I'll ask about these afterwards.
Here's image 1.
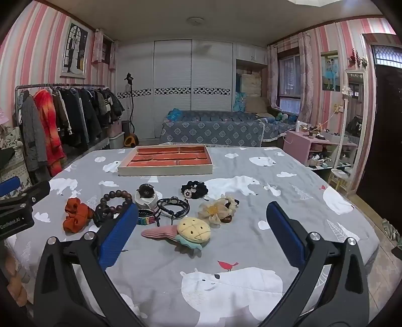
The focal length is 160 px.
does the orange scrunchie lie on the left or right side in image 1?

Left.

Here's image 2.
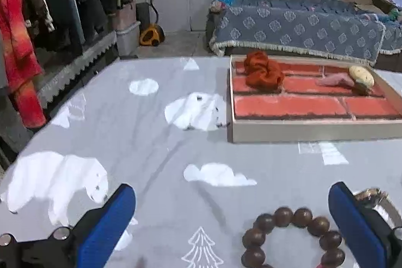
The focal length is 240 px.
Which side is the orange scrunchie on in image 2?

Right.

